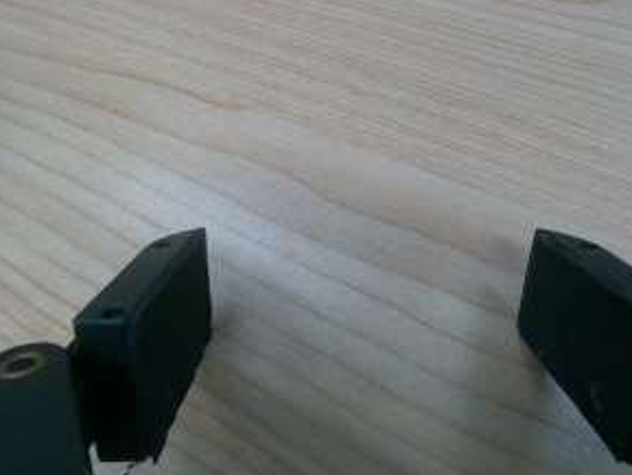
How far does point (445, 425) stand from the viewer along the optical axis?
0.097 meters

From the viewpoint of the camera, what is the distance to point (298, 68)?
0.487 feet

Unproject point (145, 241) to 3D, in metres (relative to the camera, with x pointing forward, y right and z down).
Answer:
(0.120, -0.043, 0.001)

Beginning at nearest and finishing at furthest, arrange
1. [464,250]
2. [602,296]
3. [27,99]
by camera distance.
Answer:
[602,296], [464,250], [27,99]

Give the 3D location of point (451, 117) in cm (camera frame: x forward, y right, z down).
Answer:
(13.7, 3.9, -3.5)

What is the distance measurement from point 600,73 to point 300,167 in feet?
0.319

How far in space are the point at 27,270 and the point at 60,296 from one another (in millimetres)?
12

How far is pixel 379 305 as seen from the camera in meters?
0.110

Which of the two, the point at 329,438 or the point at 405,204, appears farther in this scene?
the point at 405,204

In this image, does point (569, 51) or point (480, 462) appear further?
point (569, 51)

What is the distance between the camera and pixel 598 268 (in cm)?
7.4

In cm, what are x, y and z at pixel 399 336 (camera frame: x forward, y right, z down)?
(10.6, 1.9, 2.2)

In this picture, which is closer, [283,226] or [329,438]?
[329,438]

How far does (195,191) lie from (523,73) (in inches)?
4.11

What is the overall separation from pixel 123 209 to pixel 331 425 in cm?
7.6

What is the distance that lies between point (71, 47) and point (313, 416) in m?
0.141

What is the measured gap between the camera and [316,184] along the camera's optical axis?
0.416 ft

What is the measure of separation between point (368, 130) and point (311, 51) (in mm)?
37

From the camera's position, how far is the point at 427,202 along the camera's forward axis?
123 millimetres

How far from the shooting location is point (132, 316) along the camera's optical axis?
65 millimetres

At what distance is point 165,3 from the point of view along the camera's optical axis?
167 millimetres

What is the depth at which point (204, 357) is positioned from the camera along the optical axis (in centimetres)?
10.5

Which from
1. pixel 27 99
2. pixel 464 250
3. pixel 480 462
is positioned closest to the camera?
pixel 480 462
